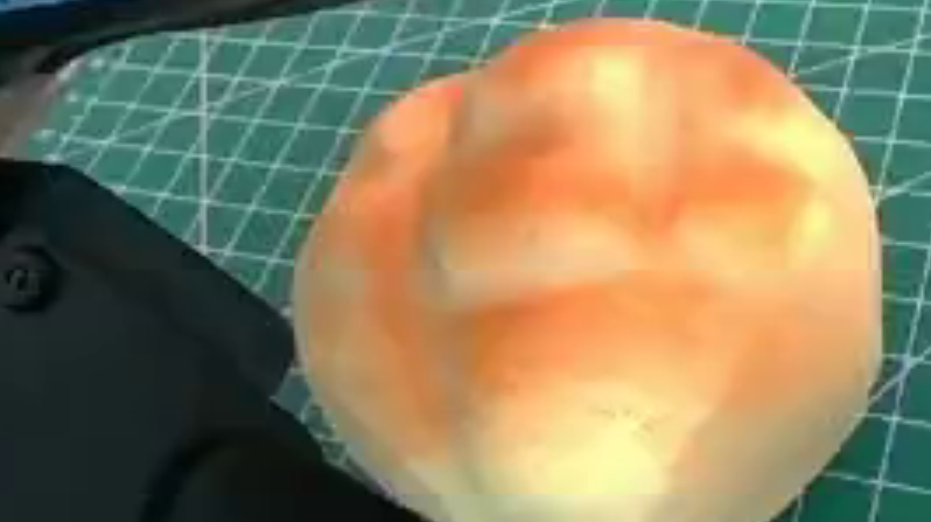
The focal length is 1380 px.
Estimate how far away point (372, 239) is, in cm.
17.4
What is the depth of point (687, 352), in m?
0.154
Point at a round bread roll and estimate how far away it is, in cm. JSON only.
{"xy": [593, 289], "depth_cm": 15.6}
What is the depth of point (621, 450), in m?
0.153
